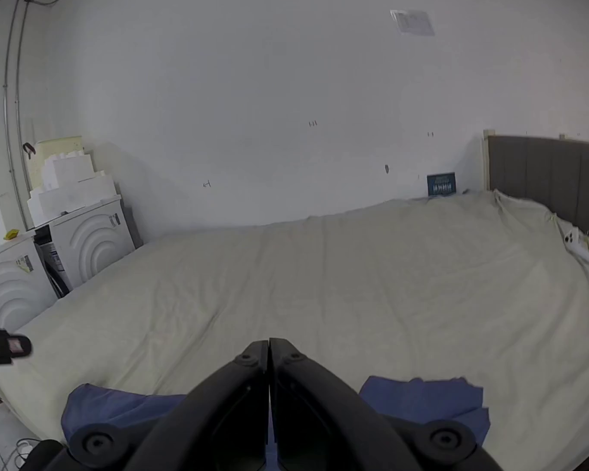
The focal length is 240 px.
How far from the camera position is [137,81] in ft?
3.692

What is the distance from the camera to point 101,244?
3.604 feet

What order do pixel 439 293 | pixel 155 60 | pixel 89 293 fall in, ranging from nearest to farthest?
pixel 439 293 < pixel 89 293 < pixel 155 60

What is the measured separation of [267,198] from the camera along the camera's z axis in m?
1.313

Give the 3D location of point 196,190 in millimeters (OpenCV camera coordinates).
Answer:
(-567, -265, 1340)

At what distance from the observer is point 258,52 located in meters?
1.044

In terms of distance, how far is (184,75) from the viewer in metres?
1.109

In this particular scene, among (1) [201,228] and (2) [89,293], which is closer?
(2) [89,293]

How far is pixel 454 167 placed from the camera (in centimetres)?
113.9

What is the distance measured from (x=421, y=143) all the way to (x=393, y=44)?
554 mm

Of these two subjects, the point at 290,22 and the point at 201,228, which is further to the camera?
the point at 201,228

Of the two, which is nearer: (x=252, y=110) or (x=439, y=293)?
(x=439, y=293)

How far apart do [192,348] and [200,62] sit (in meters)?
1.397

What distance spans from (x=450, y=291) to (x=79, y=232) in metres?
1.544

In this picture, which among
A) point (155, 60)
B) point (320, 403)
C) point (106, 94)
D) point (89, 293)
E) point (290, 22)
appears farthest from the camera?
point (106, 94)

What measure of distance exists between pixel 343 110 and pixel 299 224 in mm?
621

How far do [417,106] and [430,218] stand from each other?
0.636 meters

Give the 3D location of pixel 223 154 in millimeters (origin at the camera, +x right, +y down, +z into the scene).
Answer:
(-385, -446, 1255)

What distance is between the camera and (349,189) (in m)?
1.252

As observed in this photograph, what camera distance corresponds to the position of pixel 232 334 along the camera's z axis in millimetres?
474

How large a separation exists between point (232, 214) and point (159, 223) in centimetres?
53.6

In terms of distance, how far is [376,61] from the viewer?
3.308 feet

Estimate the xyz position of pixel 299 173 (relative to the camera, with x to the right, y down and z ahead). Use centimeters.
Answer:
(3.1, -32.1, 125.1)
